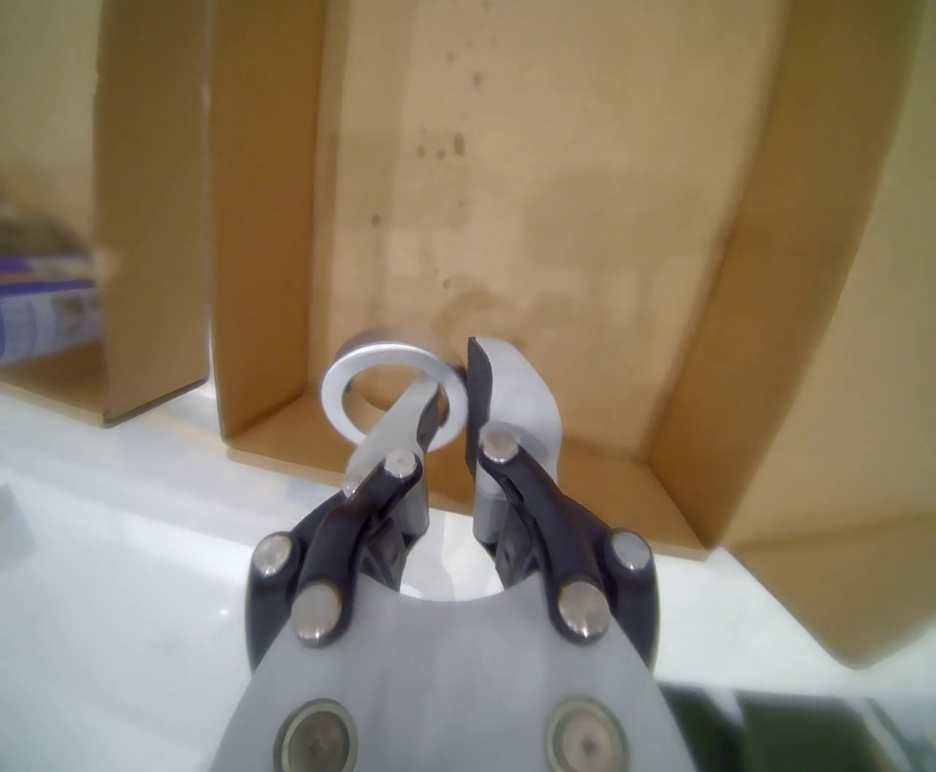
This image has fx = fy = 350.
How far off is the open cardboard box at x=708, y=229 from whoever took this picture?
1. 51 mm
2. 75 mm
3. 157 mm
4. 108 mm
3
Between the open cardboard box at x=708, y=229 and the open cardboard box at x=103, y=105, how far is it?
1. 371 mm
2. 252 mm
2
